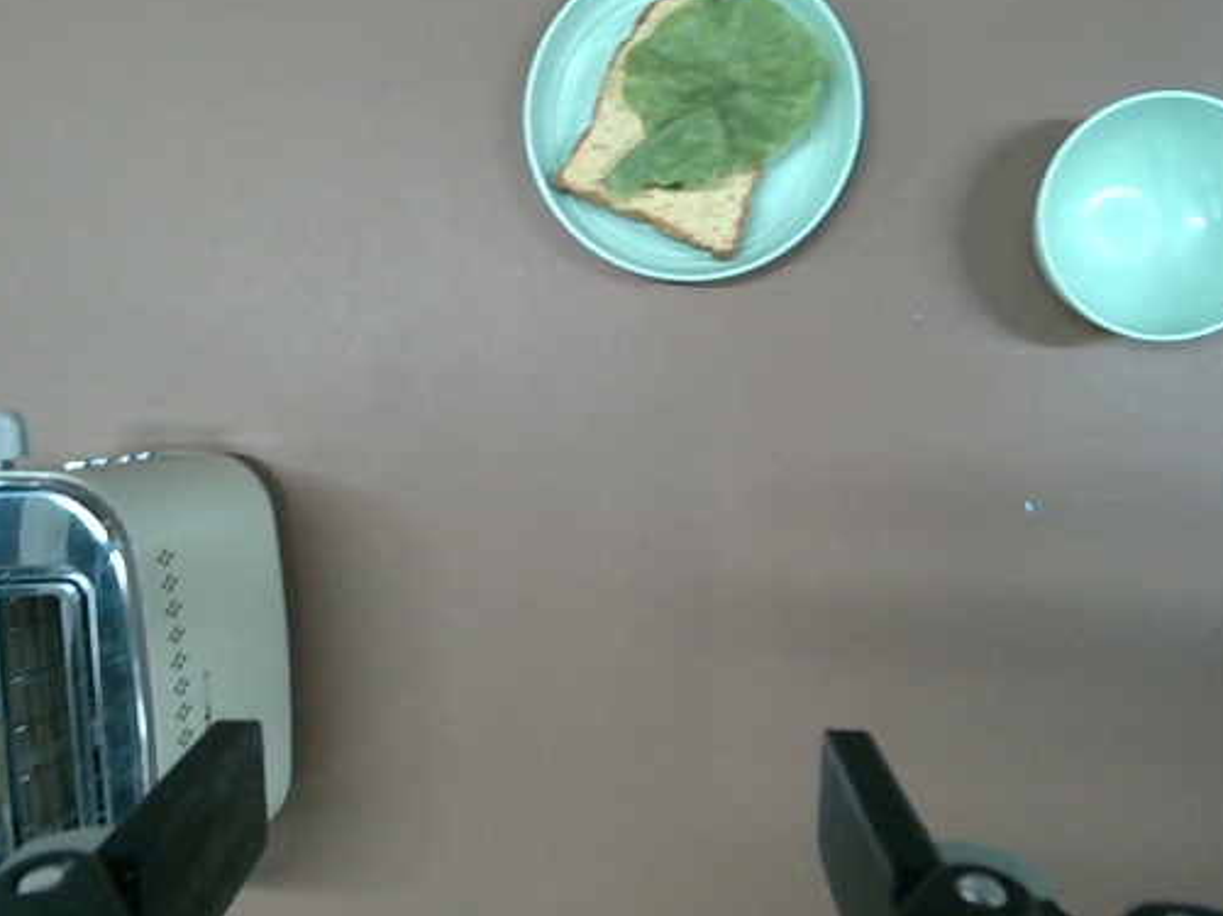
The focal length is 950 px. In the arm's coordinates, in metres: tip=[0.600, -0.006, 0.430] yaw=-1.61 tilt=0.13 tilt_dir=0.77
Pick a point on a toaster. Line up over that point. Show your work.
Toaster: at (111, 589)
Spot straight below the gripper: (652, 521)
Error right in the picture ~ -0.250 m
Error up in the picture ~ -0.013 m
Picture right, in the arm's axes = (cos(yaw), sin(yaw)) = (cos(-1.61), sin(-1.61)) = (-0.039, -0.999)
Picture up, in the arm's axes = (-sin(yaw), cos(yaw)) = (0.999, -0.039)
Move = error right * picture right + error up * picture up = -0.250 * (-0.039, -0.999) + (-0.013) * (0.999, -0.039) = (-0.003, 0.250) m
New position = tip + move = (0.600, -0.006) + (-0.003, 0.250) = (0.597, 0.244) m
Length of the move = sqrt((-0.003)**2 + 0.250**2) = 0.250 m
Lined up already (within 0.02 m)? 0.250 >= 0.02, so no
